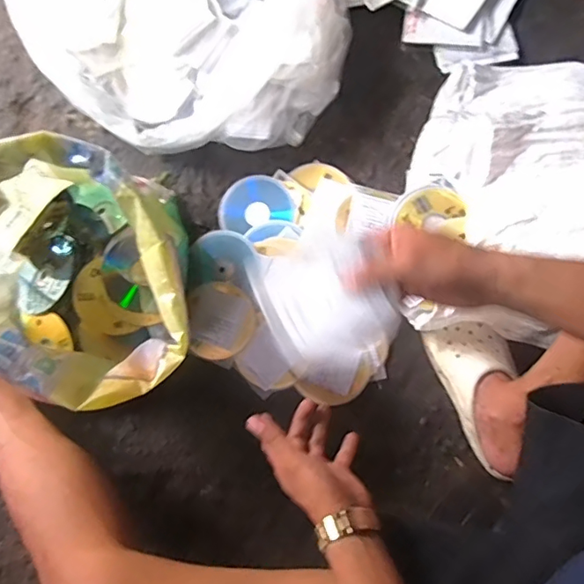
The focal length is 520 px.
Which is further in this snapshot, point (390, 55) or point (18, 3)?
point (390, 55)

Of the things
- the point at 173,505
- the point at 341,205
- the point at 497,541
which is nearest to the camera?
the point at 497,541

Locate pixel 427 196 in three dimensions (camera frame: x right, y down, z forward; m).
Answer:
(0.197, -0.138, 0.775)

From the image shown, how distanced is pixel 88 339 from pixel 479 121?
2.025 ft

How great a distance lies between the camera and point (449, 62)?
866 mm

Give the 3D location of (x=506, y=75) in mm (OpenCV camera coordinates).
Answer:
(315, -320, 797)

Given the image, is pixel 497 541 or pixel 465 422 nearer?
pixel 497 541

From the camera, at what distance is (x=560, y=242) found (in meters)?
0.689

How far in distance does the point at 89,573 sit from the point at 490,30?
3.087 feet

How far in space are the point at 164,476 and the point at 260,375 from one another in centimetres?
20.1

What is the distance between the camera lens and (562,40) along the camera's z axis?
0.873 m

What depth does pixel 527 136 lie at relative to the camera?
0.735m

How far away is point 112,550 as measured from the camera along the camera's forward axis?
495 mm

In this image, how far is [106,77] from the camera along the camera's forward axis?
81.7 cm

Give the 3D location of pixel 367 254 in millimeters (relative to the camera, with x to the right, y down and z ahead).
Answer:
(66, -33, 462)

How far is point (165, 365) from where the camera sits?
55.7 cm

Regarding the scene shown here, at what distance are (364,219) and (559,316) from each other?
0.407 meters

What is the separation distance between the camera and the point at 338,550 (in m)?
0.455

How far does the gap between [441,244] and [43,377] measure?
41.5 centimetres

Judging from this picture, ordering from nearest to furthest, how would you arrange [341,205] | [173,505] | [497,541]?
1. [497,541]
2. [173,505]
3. [341,205]

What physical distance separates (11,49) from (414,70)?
68.0 centimetres

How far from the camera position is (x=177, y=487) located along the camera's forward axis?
730 mm

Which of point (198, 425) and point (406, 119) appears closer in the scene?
point (198, 425)
